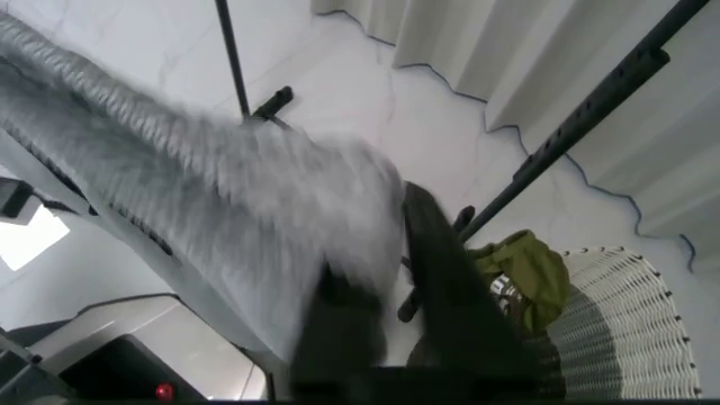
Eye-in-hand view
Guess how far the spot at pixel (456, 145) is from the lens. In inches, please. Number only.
48.9
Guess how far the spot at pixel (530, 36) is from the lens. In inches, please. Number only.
41.4
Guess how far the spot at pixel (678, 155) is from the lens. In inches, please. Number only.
39.5
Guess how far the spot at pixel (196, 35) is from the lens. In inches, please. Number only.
52.1
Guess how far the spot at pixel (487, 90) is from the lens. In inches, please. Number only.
50.3
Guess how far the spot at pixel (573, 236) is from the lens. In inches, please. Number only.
44.9
